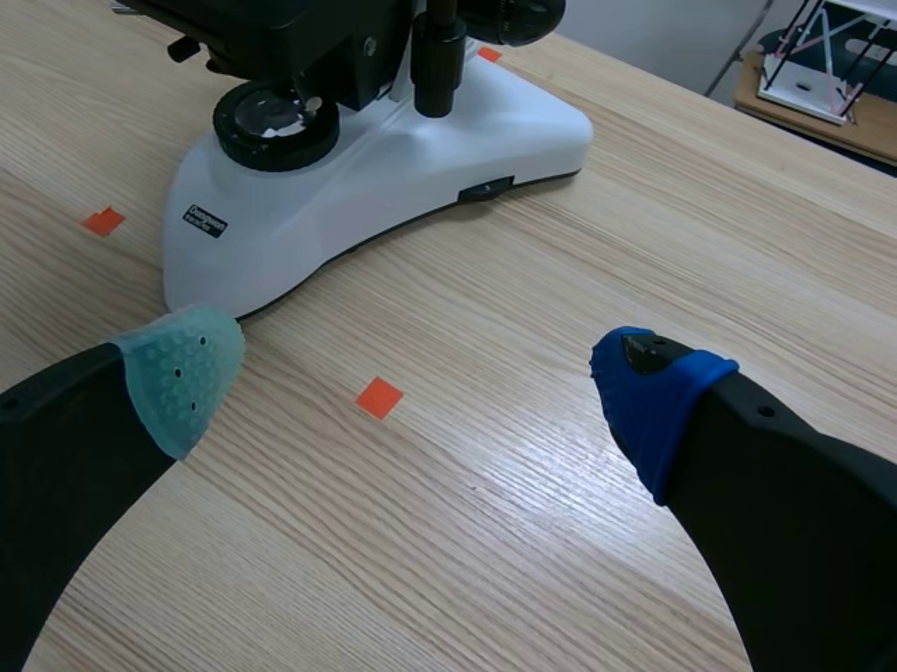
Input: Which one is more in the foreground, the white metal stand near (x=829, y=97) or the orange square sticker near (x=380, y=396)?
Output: orange square sticker
